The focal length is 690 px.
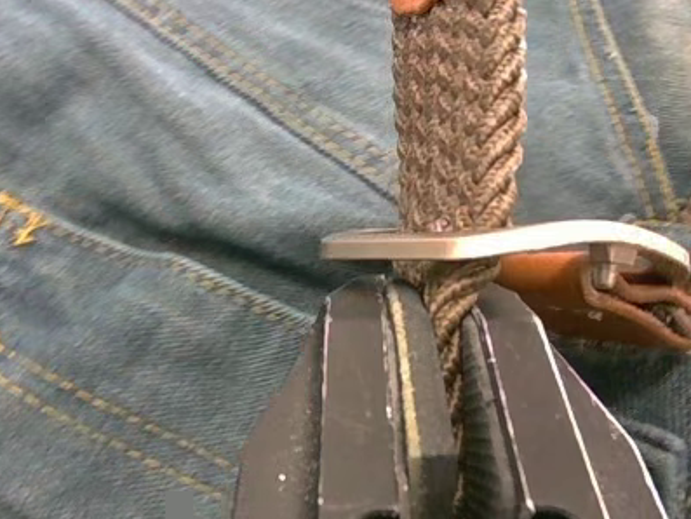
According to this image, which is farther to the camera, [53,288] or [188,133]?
[188,133]

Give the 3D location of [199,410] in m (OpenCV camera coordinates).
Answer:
(-0.033, 0.034, 0.158)

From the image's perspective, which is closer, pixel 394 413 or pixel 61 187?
pixel 394 413

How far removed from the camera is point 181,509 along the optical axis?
0.477 ft

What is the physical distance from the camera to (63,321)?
0.168 m

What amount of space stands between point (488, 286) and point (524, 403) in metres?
0.020

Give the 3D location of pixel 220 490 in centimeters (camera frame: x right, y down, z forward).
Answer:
(-2.7, 4.9, 14.8)

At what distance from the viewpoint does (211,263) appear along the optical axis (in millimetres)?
180

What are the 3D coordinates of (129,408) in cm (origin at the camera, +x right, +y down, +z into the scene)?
(-4.9, 3.4, 15.7)

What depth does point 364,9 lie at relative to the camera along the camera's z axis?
0.249m

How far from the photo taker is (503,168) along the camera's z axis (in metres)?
0.081

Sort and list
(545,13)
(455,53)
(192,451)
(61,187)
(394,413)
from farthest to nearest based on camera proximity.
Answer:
(545,13) → (61,187) → (192,451) → (455,53) → (394,413)

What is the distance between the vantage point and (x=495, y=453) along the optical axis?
6.0cm

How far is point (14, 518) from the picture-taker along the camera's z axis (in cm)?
14.4

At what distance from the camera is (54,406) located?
0.514 ft

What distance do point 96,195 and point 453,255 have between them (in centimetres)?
14.1

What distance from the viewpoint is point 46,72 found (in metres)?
0.214

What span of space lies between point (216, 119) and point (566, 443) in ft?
0.566

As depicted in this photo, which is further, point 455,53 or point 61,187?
point 61,187

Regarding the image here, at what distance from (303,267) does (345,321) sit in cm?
10.3

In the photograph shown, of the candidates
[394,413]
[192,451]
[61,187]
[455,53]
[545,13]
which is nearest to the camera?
[394,413]

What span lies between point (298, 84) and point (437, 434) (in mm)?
179

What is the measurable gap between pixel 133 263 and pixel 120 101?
0.060 m
